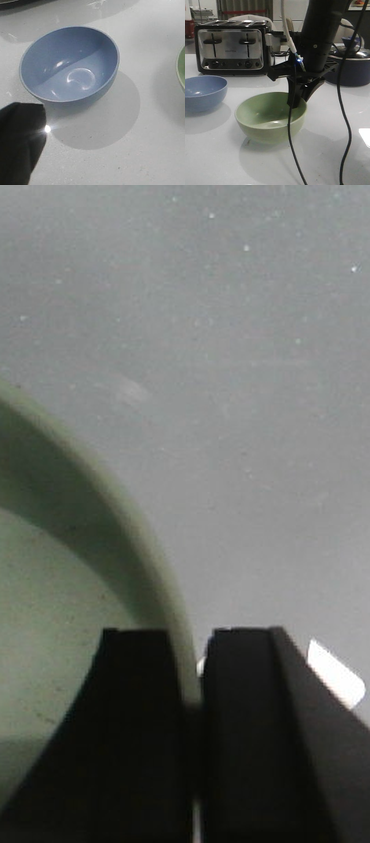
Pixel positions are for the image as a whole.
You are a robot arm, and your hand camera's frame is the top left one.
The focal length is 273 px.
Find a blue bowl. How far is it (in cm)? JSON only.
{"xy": [69, 64], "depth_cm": 42.9}
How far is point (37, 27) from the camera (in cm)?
50.1
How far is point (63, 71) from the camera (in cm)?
42.3
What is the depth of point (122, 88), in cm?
40.8
